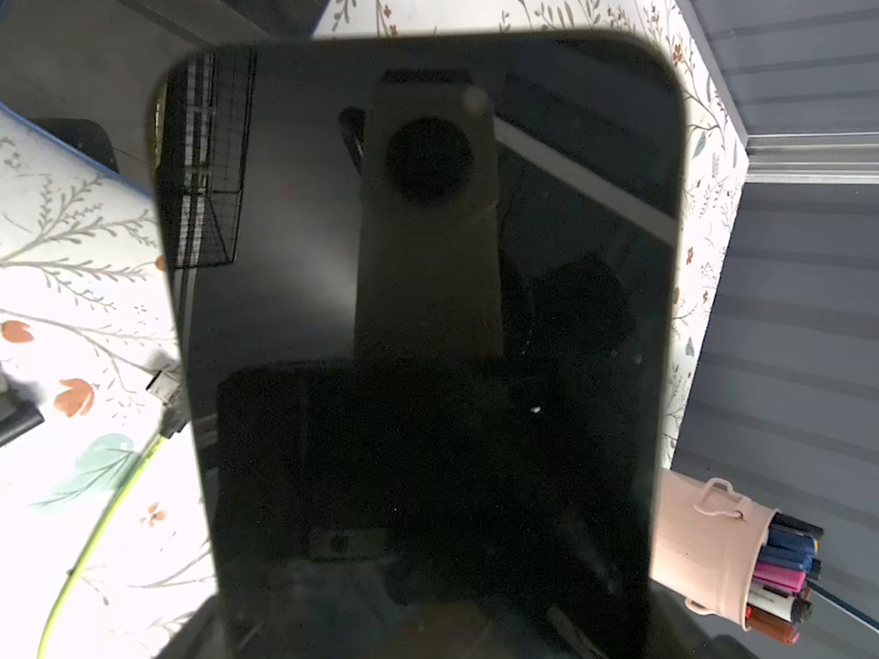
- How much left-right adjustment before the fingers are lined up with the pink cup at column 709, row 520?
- right: 22.0 cm
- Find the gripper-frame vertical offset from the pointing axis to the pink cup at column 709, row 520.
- down: 23.6 cm
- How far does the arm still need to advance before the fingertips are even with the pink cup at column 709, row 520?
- approx. 24.5 cm
